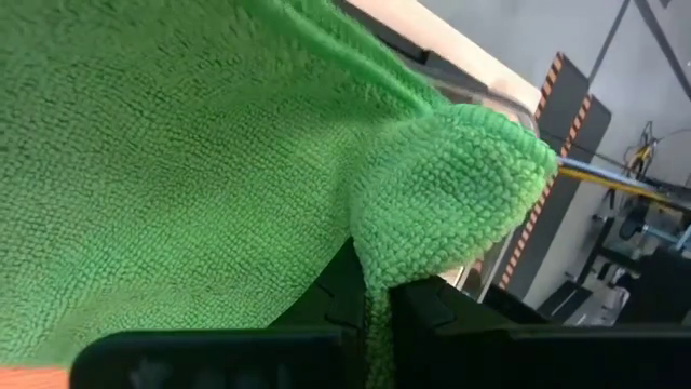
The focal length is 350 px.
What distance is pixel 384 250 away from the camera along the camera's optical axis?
8.3cm

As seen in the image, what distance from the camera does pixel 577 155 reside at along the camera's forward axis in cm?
218.2

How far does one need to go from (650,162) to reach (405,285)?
12.444 ft

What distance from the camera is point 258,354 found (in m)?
0.034

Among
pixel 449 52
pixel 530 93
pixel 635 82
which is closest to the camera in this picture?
pixel 449 52

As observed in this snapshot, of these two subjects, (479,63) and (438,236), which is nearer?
(438,236)

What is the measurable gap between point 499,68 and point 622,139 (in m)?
2.885

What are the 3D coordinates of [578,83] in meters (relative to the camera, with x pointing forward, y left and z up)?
(1.904, -1.285, 0.613)

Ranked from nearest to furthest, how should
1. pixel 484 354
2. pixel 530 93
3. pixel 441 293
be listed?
pixel 484 354 < pixel 441 293 < pixel 530 93

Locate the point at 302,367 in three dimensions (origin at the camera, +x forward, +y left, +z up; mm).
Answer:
(34, 4, -17)

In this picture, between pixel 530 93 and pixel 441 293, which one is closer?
pixel 441 293

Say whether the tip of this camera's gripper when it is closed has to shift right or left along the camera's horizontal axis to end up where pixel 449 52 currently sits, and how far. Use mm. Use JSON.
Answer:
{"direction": "right", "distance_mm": 57}

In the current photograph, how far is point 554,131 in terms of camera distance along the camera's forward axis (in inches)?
76.45

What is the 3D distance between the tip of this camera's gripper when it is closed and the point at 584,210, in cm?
302.6

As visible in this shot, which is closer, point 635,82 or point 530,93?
point 530,93

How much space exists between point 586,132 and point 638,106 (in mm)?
637

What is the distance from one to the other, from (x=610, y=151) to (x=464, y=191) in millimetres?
2973

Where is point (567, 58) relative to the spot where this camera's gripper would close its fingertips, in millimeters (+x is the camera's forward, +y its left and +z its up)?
(1659, -1128, 714)

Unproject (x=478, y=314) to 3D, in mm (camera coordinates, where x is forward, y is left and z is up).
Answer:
(62, -24, -21)

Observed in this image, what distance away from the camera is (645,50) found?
7.101 feet

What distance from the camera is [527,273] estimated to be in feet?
7.990

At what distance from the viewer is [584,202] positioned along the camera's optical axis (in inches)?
99.32

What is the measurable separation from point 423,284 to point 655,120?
3538 mm

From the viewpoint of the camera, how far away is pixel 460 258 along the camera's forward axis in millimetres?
82

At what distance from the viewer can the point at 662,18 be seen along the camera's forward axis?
213.5cm

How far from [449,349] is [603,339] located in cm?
2.3

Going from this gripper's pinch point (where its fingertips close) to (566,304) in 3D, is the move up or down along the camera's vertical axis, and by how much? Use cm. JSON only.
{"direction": "down", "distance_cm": 80.4}
